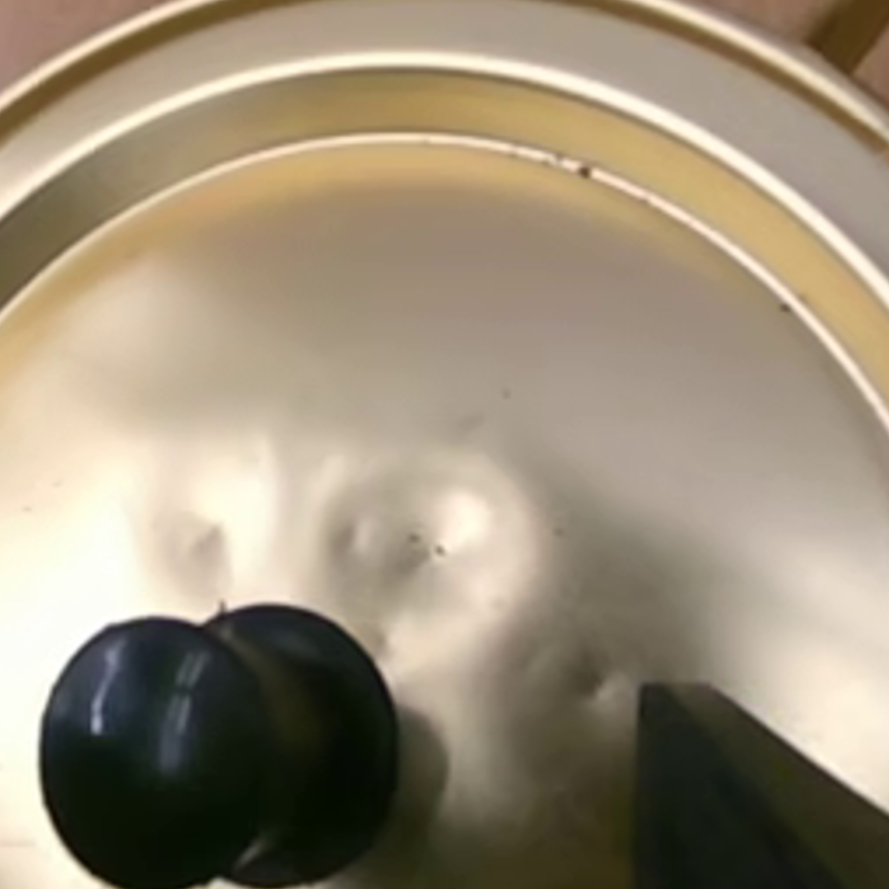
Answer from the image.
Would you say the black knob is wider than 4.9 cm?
Nope.
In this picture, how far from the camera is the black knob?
Approx. 11.3 cm.
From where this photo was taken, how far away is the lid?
Approx. 14.7 cm.
